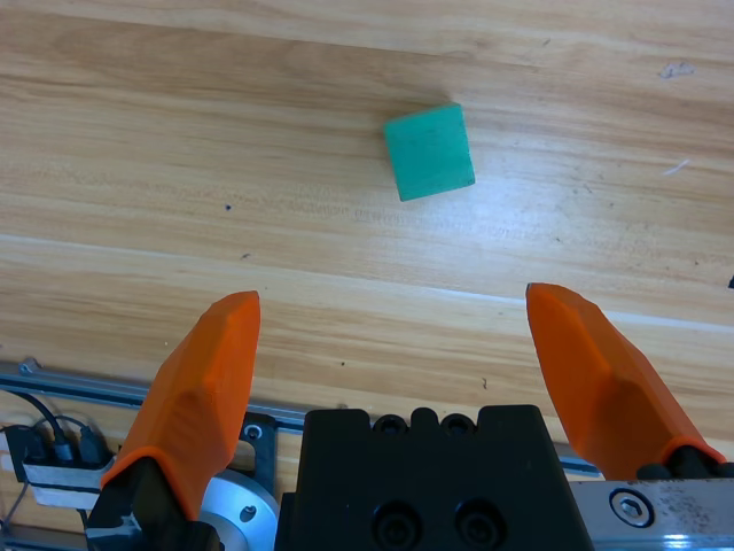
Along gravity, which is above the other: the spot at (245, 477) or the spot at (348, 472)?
The spot at (348, 472).
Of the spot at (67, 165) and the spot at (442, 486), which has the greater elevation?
The spot at (442, 486).
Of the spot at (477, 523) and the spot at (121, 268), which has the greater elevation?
The spot at (477, 523).
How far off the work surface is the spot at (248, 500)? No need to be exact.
About 38 mm.
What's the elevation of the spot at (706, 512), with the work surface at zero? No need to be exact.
About 230 mm.
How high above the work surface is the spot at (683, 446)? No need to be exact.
About 215 mm.
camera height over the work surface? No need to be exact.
About 281 mm.
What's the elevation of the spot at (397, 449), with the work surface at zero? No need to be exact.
About 225 mm.
